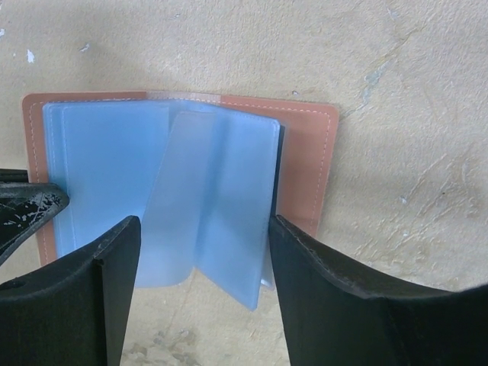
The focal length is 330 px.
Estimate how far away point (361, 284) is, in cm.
7.2
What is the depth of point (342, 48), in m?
0.155
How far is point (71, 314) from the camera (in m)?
0.075
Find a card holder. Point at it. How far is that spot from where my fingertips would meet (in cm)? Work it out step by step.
Where the fingertips would meet: at (203, 222), depth ≈ 15.0 cm
Card holder: at (168, 162), depth ≈ 16.9 cm
Forward = object depth − fingertip depth = 16.9 − 15.0 = 1.9 cm
Right of the fingertips ≈ -1.8 cm
Down from the fingertips ≈ -2.9 cm
Distance = √(forward² + right² + down²) = √(1.9² + (-1.8)² + (-2.9)²) = 3.9 cm
